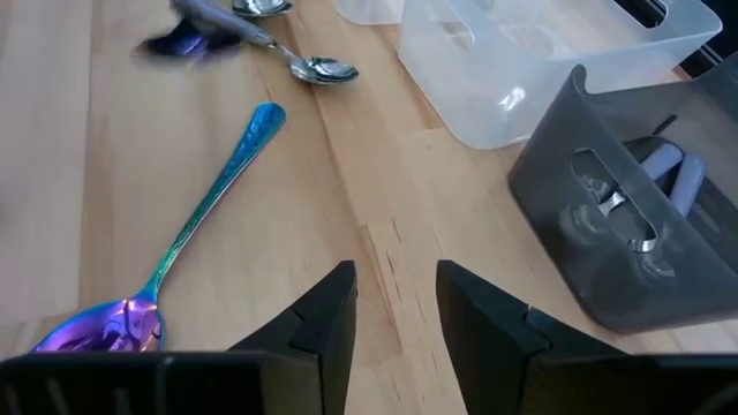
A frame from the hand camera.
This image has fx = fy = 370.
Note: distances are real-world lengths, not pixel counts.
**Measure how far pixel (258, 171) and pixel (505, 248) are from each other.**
0.156 metres

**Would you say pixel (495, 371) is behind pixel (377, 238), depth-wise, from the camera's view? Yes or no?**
no

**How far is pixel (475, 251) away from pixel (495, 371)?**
0.156 metres

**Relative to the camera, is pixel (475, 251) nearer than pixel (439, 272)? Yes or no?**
no

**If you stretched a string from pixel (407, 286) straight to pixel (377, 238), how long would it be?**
0.032 metres

